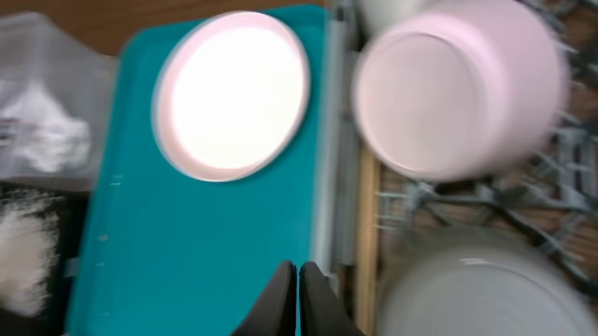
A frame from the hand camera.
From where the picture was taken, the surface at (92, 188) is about 39 centimeters away.
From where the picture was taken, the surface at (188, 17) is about 39 centimeters away.
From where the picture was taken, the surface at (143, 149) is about 38 centimeters away.
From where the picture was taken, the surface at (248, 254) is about 30 centimeters away.
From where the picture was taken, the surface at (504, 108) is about 16 centimeters away.
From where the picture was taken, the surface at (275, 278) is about 8 centimeters away.
